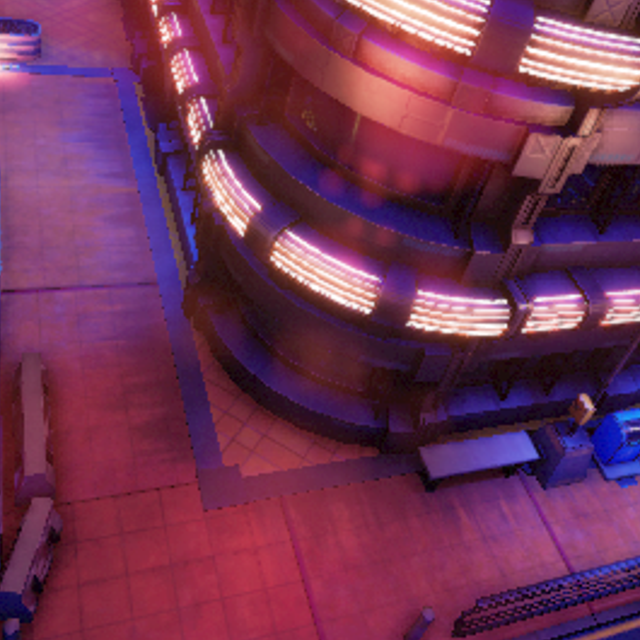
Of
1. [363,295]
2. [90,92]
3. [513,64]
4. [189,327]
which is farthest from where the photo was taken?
[90,92]

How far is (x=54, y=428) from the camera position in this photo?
47.8 ft

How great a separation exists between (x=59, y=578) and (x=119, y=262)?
7161mm

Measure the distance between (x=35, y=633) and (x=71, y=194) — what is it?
33.5ft

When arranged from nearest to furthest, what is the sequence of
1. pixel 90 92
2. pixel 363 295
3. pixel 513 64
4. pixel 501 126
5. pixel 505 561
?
pixel 513 64, pixel 501 126, pixel 363 295, pixel 505 561, pixel 90 92

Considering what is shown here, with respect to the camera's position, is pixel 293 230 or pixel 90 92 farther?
pixel 90 92

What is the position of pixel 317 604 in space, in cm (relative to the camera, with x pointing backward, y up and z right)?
(-1348, -455, 1)

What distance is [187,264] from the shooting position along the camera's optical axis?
1797 cm

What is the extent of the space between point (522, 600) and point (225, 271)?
25.9 ft

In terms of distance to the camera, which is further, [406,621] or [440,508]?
[440,508]

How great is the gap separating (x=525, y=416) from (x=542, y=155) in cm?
782

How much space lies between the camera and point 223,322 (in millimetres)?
16194

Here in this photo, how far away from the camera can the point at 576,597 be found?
1461cm

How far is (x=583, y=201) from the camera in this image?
1321cm

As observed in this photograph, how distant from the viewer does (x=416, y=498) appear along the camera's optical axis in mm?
15258

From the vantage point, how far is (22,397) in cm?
1381

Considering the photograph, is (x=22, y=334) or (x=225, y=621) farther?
(x=22, y=334)

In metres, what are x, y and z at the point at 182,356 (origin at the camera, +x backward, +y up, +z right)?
(-16.27, -0.63, -2.77)

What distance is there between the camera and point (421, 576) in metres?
14.2

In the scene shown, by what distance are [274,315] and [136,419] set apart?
10.8 ft

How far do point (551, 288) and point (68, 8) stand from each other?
19.8 meters

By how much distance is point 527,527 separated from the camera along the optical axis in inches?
605

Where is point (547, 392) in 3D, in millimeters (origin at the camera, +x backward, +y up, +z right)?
(-16836, -1470, 4946)
